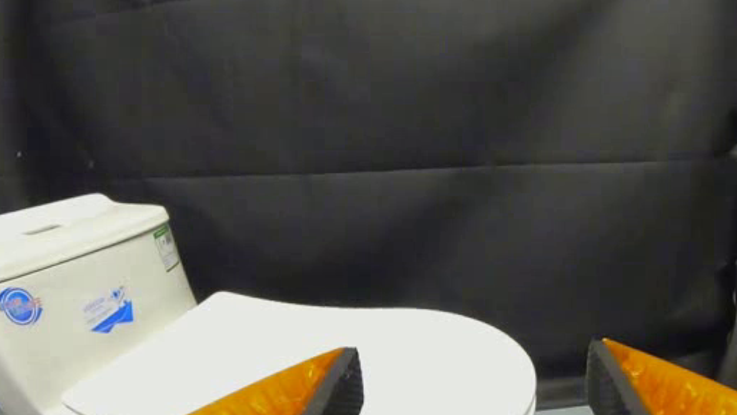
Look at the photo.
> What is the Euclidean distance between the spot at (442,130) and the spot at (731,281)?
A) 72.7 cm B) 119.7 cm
A
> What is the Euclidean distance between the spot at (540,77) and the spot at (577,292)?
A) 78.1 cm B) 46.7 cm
B
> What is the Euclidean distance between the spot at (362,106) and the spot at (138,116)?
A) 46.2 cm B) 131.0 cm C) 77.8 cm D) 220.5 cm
A
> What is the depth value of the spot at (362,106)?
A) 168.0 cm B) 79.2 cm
B
